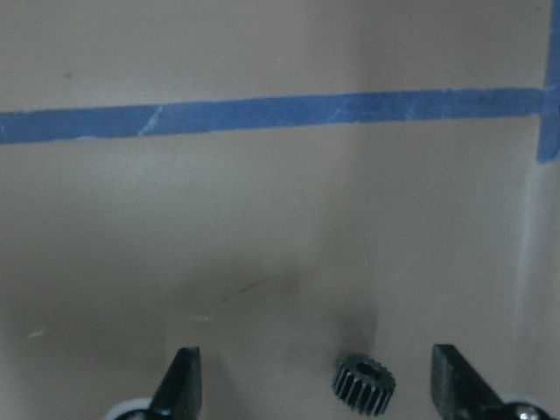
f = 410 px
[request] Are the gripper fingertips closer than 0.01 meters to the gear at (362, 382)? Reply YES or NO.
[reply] NO.
